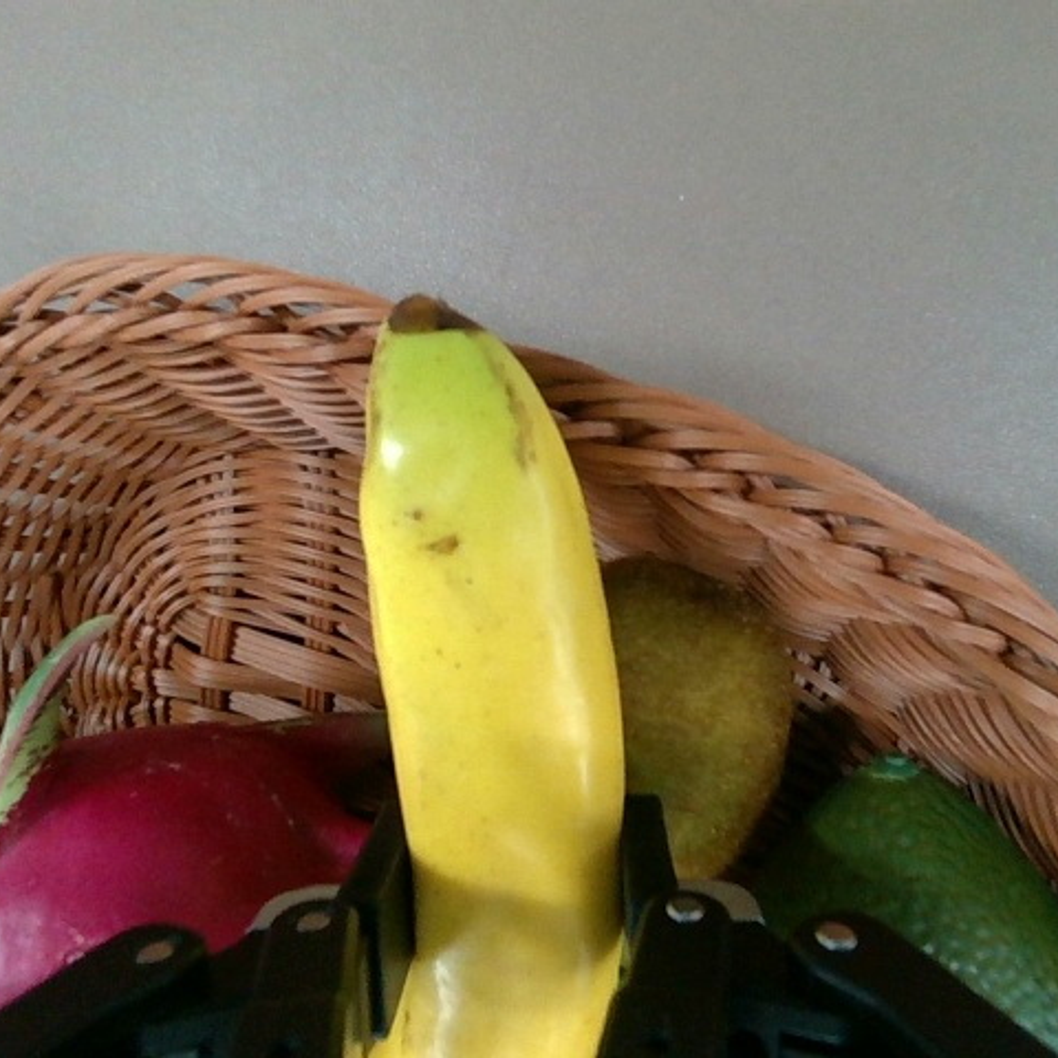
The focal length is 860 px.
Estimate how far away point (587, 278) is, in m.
0.21
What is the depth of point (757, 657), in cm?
16.5
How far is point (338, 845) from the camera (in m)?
0.20
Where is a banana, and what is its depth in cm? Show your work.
Location: (494, 655)
Opposite edges: (382, 680), (616, 673)
Apparent size = √((616 - 382)² + (680 - 673)²) = 234 px
True size ≈ 3.7 cm
Distance = focal length × true size / apparent size = 860 × 3.7 / 234 = 13.6 cm
